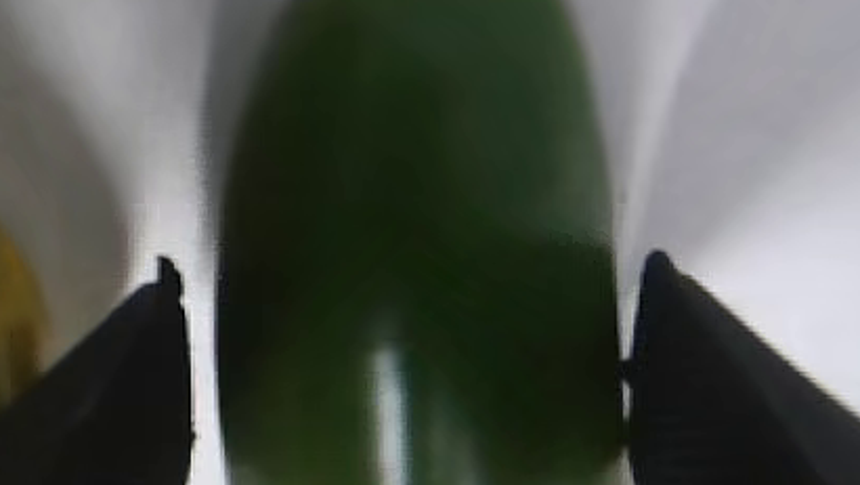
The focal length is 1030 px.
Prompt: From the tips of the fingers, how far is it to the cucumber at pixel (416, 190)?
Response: My estimate: 23 millimeters.

